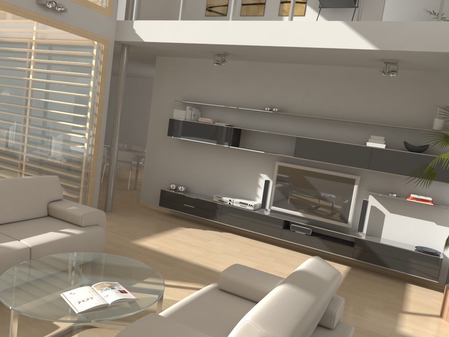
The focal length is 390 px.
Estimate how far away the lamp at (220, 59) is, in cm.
565.6
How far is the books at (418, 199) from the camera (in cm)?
492.5
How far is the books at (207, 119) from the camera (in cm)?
626.6
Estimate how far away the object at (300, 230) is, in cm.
554.1
